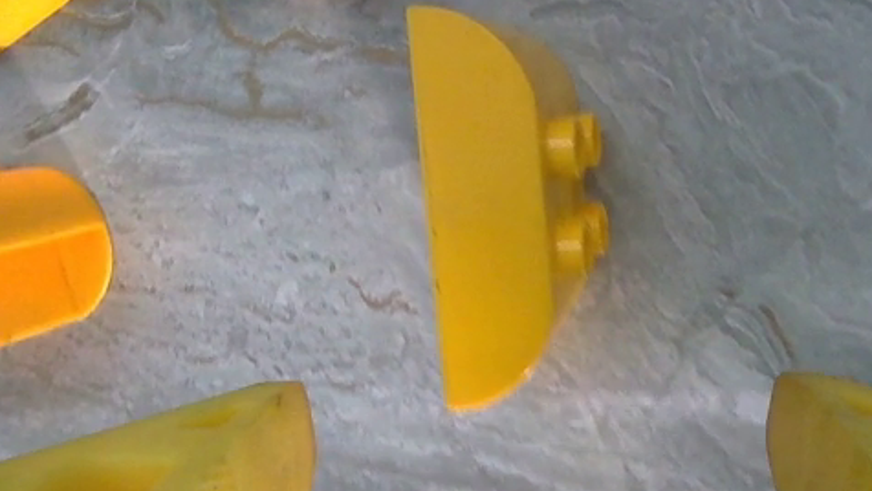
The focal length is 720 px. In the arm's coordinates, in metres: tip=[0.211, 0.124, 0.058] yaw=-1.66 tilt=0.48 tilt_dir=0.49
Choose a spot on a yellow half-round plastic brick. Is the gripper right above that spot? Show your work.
Yellow half-round plastic brick: at (497, 206)
Going straight down, the gripper lands at: (606, 313)
Gap right in the image ≈ -0.010 m
Gap up in the image ≈ 0.025 m
Image right, in the arm's axes = (cos(yaw), sin(yaw)) = (cos(-1.66), sin(-1.66)) = (-0.089, -0.996)
Image up, in the arm's axes = (-sin(yaw), cos(yaw)) = (0.996, -0.089)
Move = gap right × image right + gap up × image up = -0.010 × (-0.089, -0.996) + 0.025 × (0.996, -0.089) = (0.026, 0.008) m
Target = tip + move = (0.211, 0.124) + (0.026, 0.008) = (0.237, 0.132) m
Length of the move = √(0.026² + 0.008²) = 0.027 m
Lined up (within 0.02 m)? 0.027 ≥ 0.02, so no
